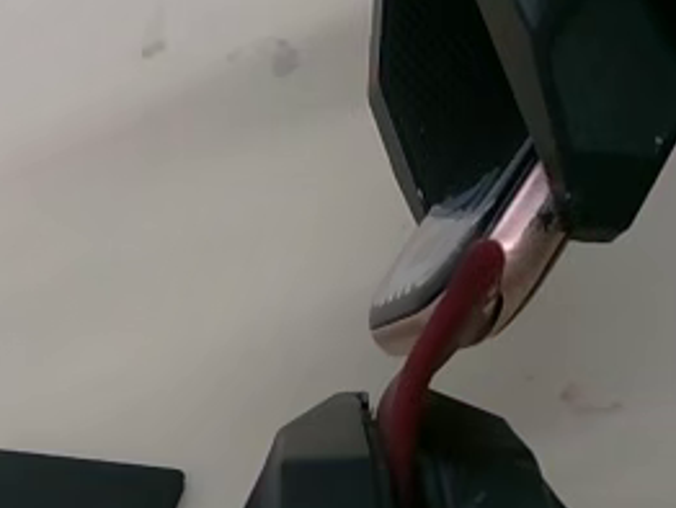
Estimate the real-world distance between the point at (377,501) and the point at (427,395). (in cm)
1.5 centimetres

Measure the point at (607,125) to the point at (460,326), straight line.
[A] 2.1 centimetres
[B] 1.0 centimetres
[A] 2.1 centimetres

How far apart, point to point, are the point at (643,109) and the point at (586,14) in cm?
0.9 centimetres

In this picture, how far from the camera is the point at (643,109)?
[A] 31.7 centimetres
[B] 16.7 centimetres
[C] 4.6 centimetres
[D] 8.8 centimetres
[D] 8.8 centimetres

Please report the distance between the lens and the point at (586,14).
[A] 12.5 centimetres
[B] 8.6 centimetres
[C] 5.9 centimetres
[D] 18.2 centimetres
[B] 8.6 centimetres

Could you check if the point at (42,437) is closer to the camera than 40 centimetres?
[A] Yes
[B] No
[A] Yes

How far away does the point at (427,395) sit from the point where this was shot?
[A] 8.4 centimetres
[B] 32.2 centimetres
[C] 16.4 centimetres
[A] 8.4 centimetres

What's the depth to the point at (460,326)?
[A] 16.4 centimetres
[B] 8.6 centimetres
[B] 8.6 centimetres

